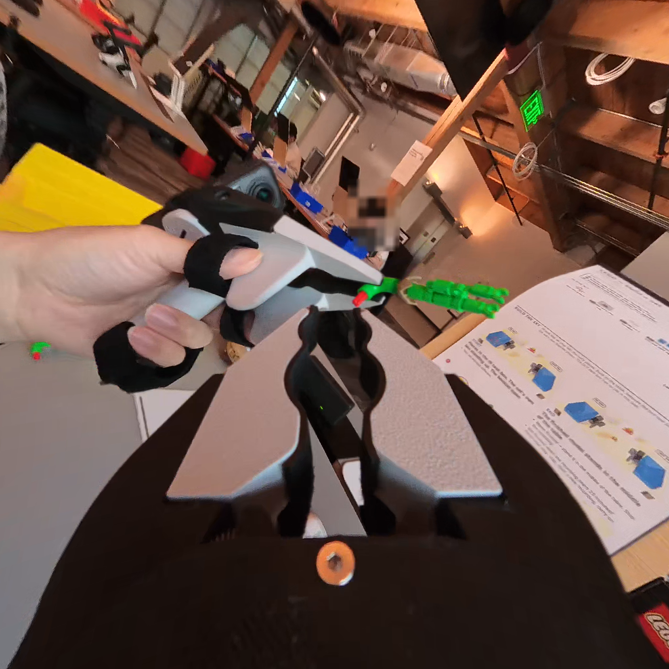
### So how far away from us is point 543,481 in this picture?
6.5 cm

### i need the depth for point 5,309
15.9 cm

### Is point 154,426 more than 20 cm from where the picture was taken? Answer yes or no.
Yes

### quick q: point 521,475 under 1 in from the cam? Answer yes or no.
No

